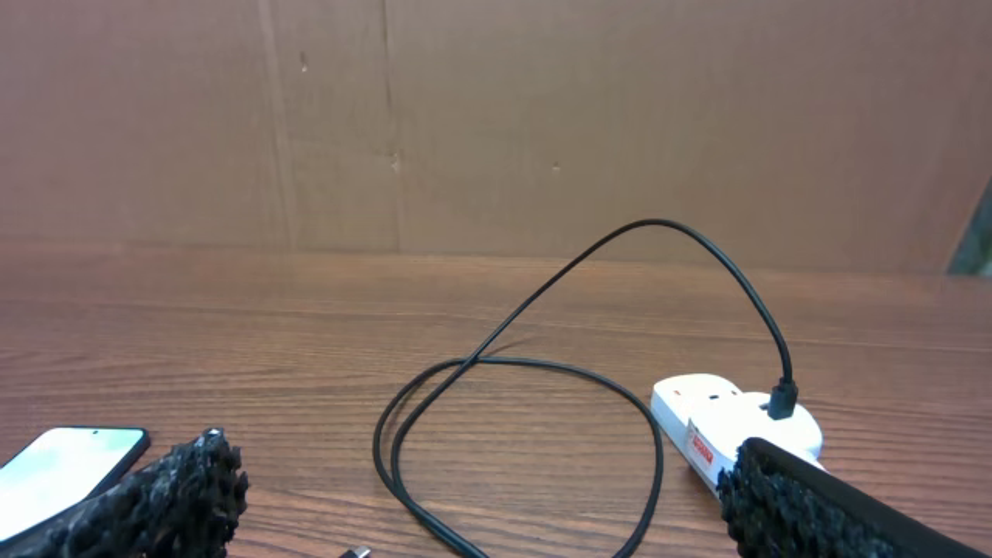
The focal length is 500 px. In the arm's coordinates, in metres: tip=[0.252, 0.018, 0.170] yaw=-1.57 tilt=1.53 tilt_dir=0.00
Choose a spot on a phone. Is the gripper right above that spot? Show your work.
Phone: at (78, 458)
Where the gripper would land: below the picture
Gap right in the picture ≈ -0.271 m
Gap up in the picture ≈ 0.165 m
Picture right, in the arm's axes = (cos(yaw), sin(yaw)) = (cos(-1.57), sin(-1.57)) = (0.001, -1.000)
Picture up, in the arm's axes = (-sin(yaw), cos(yaw)) = (1.000, 0.001)
Move = gap right × picture right + gap up × picture up = -0.271 × (0.001, -1.000) + 0.165 × (1.000, 0.001) = (0.165, 0.271) m
New position = tip + move = (0.252, 0.018) + (0.165, 0.271) = (0.417, 0.289) m
Length of the move = √(0.165² + 0.271²) = 0.317 m
Lined up (within 0.02 m)? 0.317 ≥ 0.02, so no
